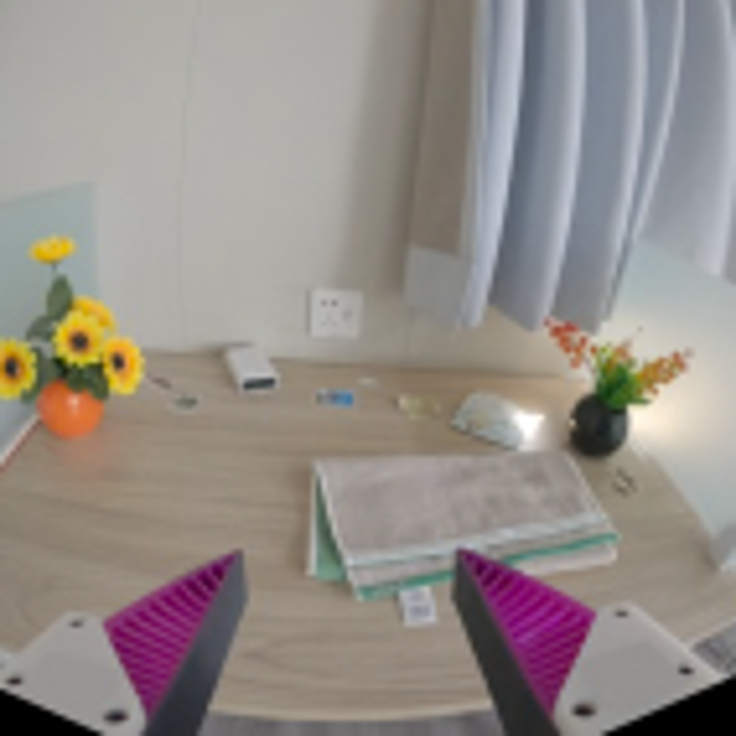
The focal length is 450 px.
(1) Of the spot at pixel column 723, row 505 and the spot at pixel column 215, row 64, which has the smaller depth?
Solution: The spot at pixel column 723, row 505.
(2) Depth to the spot at pixel column 422, row 453, please. Give it in m.
Solution: Approx. 0.621 m.
(3) Report the depth value at the spot at pixel column 463, row 686. Give it in m.
Solution: Approx. 0.314 m.
(4) Depth reading at the spot at pixel column 246, row 215 (m)?
Solution: Approx. 0.698 m.
(5) Say the depth of the spot at pixel column 588, row 355. Give it in m.
Solution: Approx. 0.617 m.
(6) Let me know the depth of the spot at pixel column 111, row 158. Give it in m.
Solution: Approx. 0.616 m.
